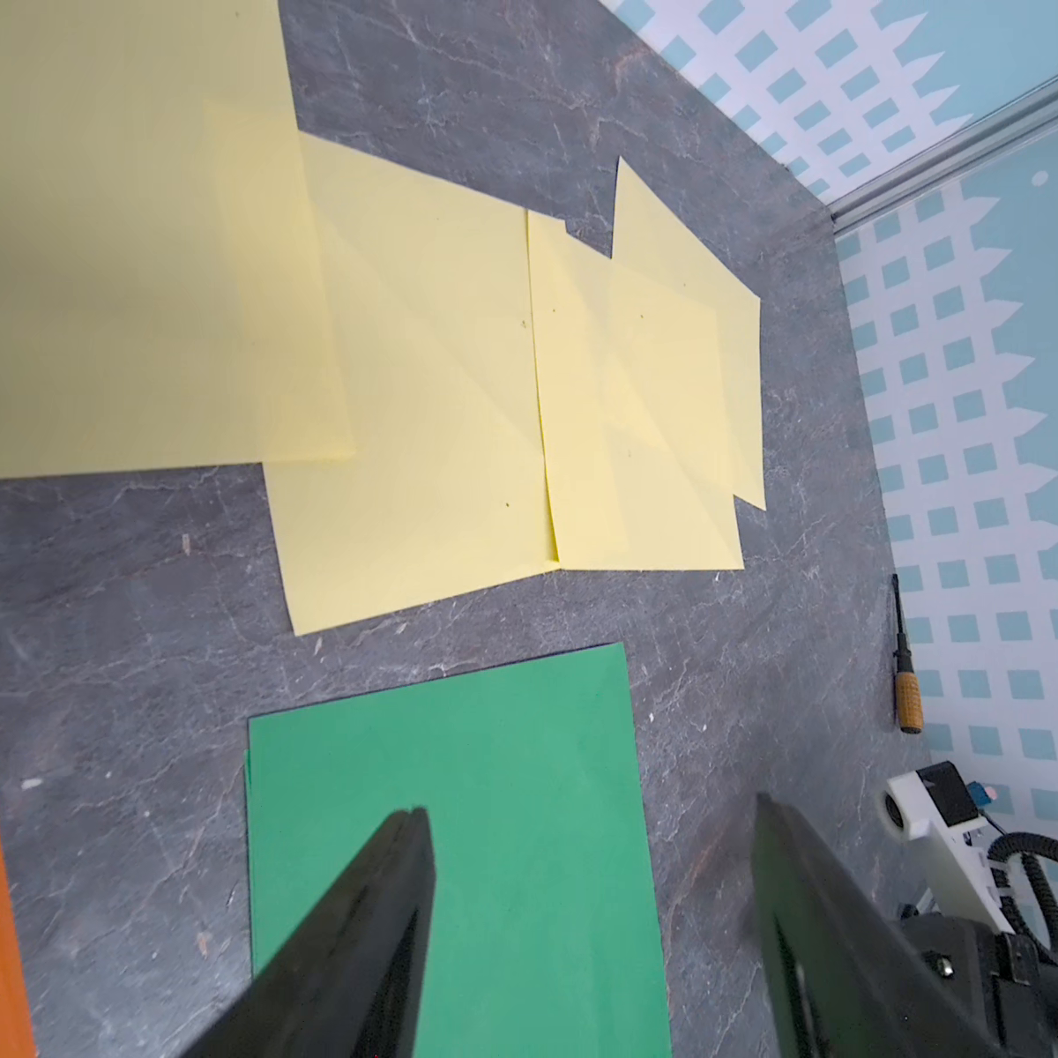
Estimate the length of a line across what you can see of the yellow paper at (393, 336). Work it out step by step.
Real size: about 18.9 cm
Endpoints: (378, 159), (417, 604)
Size in the image = sqrt((417 - 378)^2 + (604 - 159)^2) = 447 px
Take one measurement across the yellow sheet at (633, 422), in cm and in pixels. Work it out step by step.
Real size: about 18.8 cm
Endpoints: (616, 263), (650, 568)
Size in the image = sqrt((650 - 616)^2 + (568 - 263)^2) = 307 px
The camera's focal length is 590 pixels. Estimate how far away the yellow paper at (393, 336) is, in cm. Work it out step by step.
Depth = focal length * real size / size in the image = 590 * 18.9 / 447 = 24.9 cm
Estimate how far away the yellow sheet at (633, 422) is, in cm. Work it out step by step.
Depth = focal length * real size / size in the image = 590 * 18.8 / 307 = 36.1 cm
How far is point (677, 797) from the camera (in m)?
0.34
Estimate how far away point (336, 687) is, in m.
0.22
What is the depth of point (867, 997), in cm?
6.0
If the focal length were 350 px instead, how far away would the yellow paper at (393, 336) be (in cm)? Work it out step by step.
Depth = focal length * real size / size in the image = 350 * 18.9 / 447 = 14.8 cm
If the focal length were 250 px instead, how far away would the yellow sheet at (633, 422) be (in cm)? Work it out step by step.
Depth = focal length * real size / size in the image = 250 * 18.8 / 307 = 15.3 cm
